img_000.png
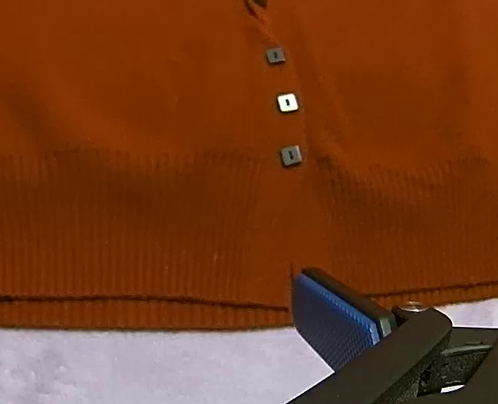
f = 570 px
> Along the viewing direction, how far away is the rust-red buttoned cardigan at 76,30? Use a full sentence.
The rust-red buttoned cardigan at 76,30 has a depth from the camera of 28.5cm.
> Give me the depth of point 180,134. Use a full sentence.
The camera is separated from point 180,134 by 26.8cm.
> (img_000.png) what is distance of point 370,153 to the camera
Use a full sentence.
Point 370,153 lies at roughly 28.6cm from the camera.
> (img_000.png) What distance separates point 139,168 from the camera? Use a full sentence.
Seen from the camera, point 139,168 lies at a depth of 25.6cm.
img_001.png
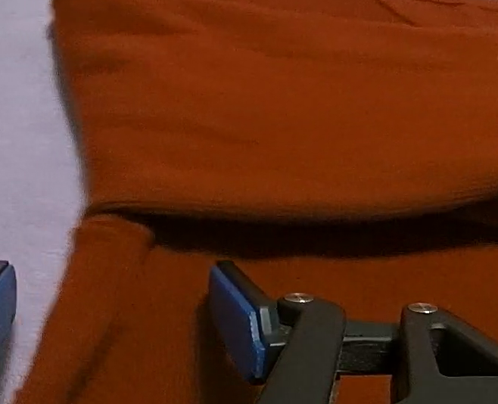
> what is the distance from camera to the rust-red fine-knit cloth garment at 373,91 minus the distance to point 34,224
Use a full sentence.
The difference in camera distance, the rust-red fine-knit cloth garment at 373,91 minus point 34,224, is 3.3cm.
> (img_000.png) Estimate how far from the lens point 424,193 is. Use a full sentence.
The camera is separated from point 424,193 by 28.2cm.
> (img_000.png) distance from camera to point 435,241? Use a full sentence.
Point 435,241 is at a depth of 27.4cm.
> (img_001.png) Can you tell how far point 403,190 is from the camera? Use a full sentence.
Point 403,190 appears at a camera distance of 18.1cm.
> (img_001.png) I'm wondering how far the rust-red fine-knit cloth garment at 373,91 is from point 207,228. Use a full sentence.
The distance from point 207,228 to the rust-red fine-knit cloth garment at 373,91 is 9.2cm.
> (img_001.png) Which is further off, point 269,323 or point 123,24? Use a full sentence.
Out of point 269,323 and point 123,24, the one further from the camera is point 123,24.
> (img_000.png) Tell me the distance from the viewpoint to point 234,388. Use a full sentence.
Looking through the camera, point 234,388 is about 24.2cm away.
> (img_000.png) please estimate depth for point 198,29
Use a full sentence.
The camera sees point 198,29 at a depth of 30.3cm.
